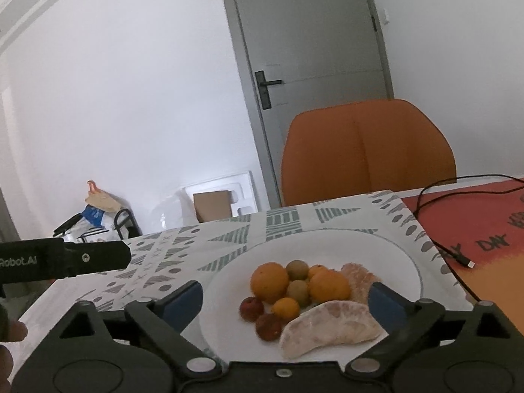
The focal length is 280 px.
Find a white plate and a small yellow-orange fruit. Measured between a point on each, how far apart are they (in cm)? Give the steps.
White plate: at (396, 262), depth ≈ 25.5 cm
Small yellow-orange fruit: at (285, 307), depth ≈ 24.8 cm
Difference across the image ≈ 11.4 cm
Depth difference = 25.5 - 24.8 = 0.7 cm
Distance = sqrt(difference across the image^2 + depth difference^2) = sqrt(11.4^2 + 0.7^2) = 11.4 cm
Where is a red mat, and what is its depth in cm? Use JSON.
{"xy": [508, 232], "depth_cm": 29.8}
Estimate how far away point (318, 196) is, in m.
0.697
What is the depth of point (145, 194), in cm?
177.2
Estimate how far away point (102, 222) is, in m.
1.587
